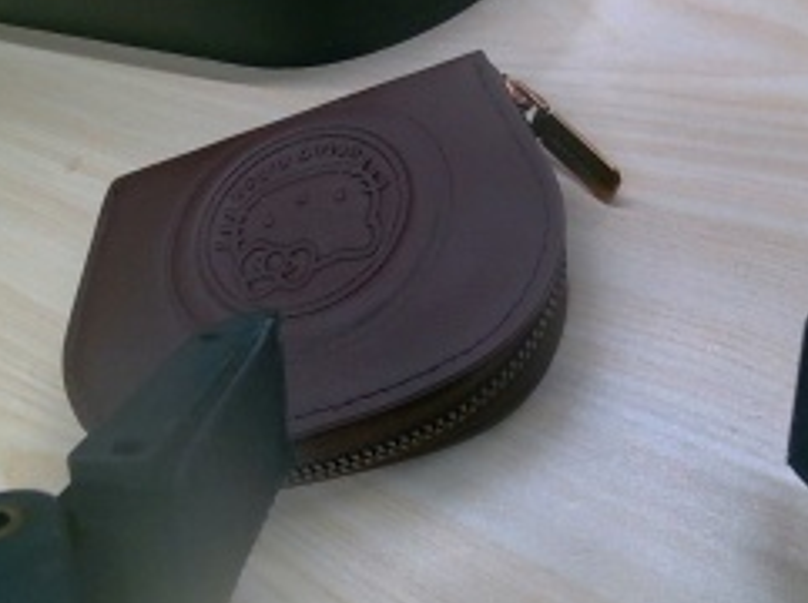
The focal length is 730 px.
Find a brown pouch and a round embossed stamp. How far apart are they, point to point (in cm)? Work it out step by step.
Brown pouch: at (363, 219), depth ≈ 15.0 cm
Round embossed stamp: at (306, 209), depth ≈ 15.5 cm
Difference in the image plane ≈ 1.3 cm
Depth difference = 15.5 − 15.0 = 0.5 cm
Distance = √(difference in the image plane² + depth difference²) = √(1.3² + 0.5²) = 1.4 cm
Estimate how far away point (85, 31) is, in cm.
26.0
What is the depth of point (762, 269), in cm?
15.0
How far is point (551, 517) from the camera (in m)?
0.14
